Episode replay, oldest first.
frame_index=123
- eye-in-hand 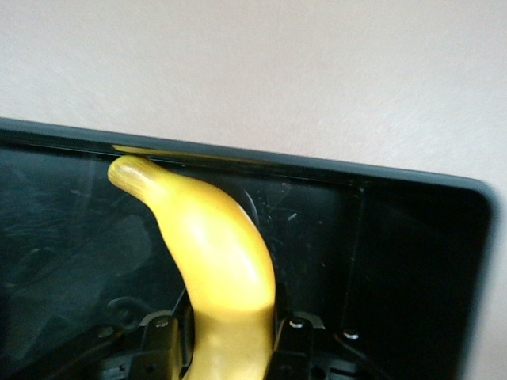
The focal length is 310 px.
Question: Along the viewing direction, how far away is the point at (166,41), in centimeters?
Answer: approx. 18.6 cm

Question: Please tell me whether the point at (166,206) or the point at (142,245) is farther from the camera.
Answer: the point at (142,245)

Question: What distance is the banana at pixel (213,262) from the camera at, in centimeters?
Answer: approx. 12.4 cm

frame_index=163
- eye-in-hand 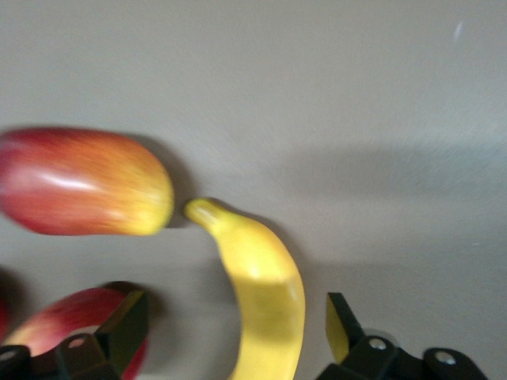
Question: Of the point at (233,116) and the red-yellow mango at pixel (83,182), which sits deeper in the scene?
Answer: the point at (233,116)

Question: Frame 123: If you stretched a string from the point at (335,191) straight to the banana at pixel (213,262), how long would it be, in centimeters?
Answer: approx. 10.5 cm

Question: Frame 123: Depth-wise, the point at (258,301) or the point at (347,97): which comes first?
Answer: the point at (258,301)

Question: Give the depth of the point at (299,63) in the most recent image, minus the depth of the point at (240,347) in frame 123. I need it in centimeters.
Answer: 5.9 cm

